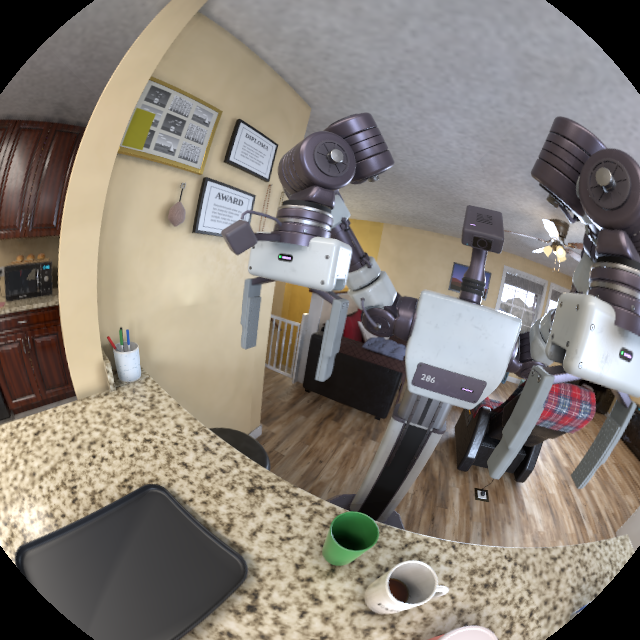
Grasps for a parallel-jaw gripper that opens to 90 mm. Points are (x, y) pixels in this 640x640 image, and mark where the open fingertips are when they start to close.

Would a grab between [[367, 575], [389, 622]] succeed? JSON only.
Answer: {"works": false, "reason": "slips"}

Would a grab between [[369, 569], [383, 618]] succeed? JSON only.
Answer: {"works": false, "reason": "slips"}

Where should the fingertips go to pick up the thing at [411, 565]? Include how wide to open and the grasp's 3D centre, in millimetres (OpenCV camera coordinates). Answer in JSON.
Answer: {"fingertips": [[375, 577], [397, 614]], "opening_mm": 90, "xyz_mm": [106, 444, 175]}

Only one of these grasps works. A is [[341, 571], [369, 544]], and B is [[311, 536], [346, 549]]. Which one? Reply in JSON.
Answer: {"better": "A", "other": "slips"}

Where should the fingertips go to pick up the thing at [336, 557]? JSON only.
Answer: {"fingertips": [[327, 529], [358, 564]]}

